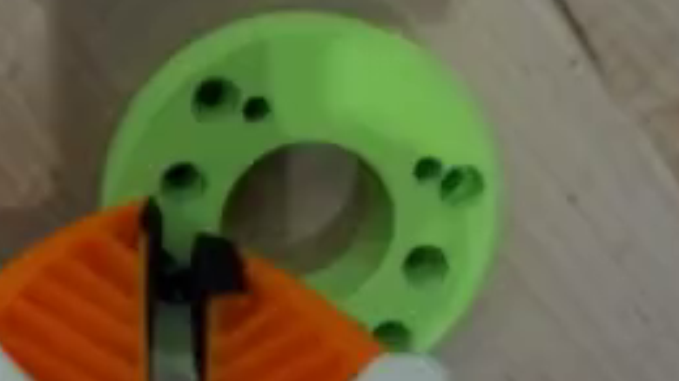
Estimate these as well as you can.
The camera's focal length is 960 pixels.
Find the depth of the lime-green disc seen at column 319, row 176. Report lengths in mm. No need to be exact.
222 mm.
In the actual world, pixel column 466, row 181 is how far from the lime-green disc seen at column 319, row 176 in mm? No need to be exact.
32 mm.
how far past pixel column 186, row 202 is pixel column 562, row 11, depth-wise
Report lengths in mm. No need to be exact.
36 mm.
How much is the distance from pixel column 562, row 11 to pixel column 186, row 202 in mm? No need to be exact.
98 mm.
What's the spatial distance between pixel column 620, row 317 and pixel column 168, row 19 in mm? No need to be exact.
136 mm.
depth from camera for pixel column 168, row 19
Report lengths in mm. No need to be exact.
206 mm.
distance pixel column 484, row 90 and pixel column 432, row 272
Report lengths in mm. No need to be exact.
45 mm.
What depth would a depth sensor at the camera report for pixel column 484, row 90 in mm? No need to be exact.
230 mm.
